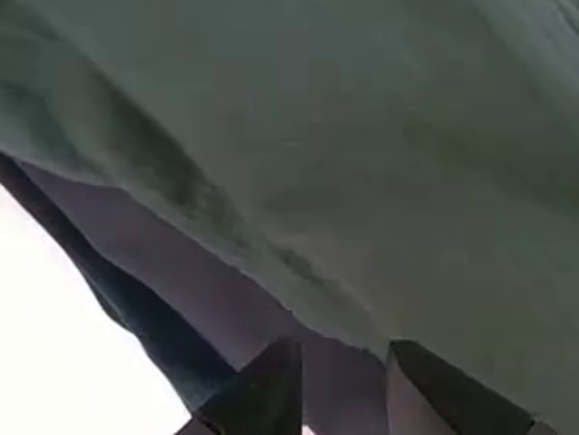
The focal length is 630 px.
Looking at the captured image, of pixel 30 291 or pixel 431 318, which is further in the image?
pixel 30 291

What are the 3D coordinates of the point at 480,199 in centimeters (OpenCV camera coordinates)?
(5.8, -0.5, 19.4)

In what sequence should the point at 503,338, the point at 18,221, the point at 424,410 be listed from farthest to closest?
1. the point at 18,221
2. the point at 503,338
3. the point at 424,410

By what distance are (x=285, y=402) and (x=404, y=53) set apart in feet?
0.46

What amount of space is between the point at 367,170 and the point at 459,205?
0.03 metres

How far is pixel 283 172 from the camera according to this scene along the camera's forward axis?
207mm

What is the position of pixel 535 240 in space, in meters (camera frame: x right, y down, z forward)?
(0.074, 0.007, 0.190)

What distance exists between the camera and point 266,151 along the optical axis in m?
0.21

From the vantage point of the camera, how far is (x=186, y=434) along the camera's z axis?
68 millimetres

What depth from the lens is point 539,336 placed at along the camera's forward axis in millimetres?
187

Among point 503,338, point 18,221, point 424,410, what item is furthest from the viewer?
point 18,221

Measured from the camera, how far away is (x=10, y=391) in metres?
0.32

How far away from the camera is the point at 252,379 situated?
0.279ft

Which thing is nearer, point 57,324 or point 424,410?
point 424,410

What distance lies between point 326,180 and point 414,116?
0.03 metres

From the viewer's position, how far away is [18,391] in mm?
322

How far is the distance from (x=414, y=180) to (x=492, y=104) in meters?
0.03

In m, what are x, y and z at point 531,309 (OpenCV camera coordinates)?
(0.072, 0.028, 0.187)

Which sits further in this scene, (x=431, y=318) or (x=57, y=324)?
(x=57, y=324)

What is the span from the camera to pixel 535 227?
191 millimetres

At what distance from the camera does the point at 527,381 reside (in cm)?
18.7
